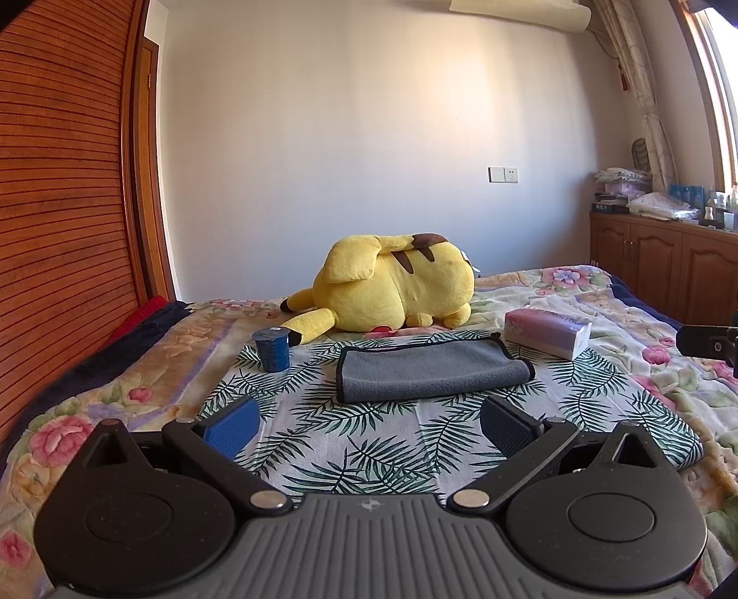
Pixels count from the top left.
Q1. Depth estimate for point 207,405, please. (in metres)
A1. About 0.46 metres

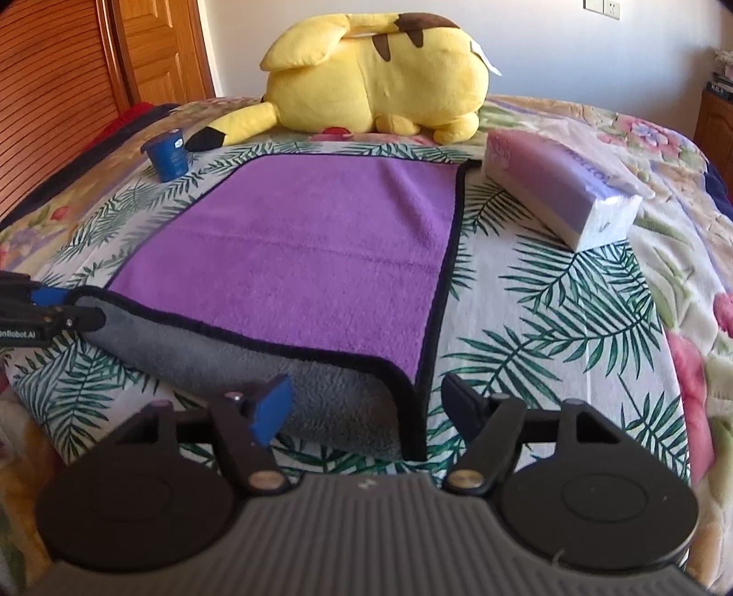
Q2. Depth estimate for point 399,463, please. (in metres)
A2. About 0.14 metres

